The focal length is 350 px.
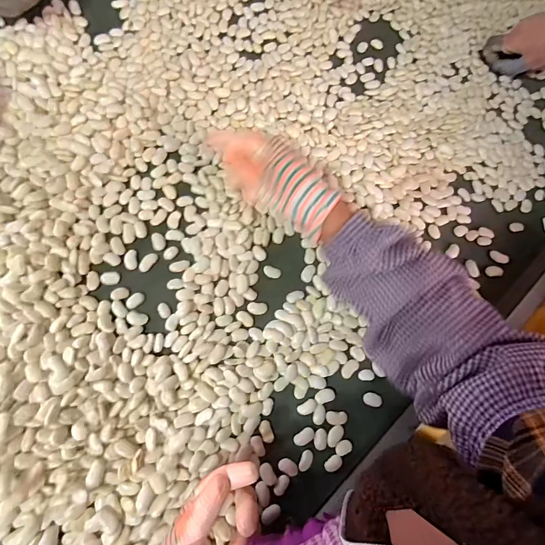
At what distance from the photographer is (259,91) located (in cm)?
52.1

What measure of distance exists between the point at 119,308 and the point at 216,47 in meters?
0.41

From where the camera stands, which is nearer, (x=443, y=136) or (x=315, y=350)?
(x=315, y=350)

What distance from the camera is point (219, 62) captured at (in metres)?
0.52

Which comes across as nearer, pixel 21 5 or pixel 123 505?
pixel 123 505

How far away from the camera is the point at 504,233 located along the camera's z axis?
20.00 inches

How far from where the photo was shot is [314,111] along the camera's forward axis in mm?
525

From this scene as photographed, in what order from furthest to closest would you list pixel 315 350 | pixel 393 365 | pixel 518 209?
pixel 518 209 → pixel 315 350 → pixel 393 365

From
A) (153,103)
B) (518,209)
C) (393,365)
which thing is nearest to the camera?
(393,365)

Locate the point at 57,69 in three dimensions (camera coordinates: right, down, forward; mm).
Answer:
(-286, -270, 471)

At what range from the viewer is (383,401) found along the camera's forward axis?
422mm

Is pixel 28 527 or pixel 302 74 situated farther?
pixel 302 74

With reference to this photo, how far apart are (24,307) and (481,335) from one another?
1.487 ft

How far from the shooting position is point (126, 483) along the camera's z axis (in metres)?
0.36

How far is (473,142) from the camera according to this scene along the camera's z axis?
0.55 meters

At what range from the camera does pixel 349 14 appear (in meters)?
0.58

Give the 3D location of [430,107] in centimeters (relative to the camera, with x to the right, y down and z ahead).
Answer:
(25.0, -26.0, 55.8)

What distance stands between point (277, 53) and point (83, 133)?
1.027 ft

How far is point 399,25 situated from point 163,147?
45.7 cm

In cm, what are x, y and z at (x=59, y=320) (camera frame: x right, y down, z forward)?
(-23.6, 5.3, 39.3)

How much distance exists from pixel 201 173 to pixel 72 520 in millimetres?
410

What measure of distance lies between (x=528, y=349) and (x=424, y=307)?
0.08 metres

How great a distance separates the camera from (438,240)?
0.50 metres
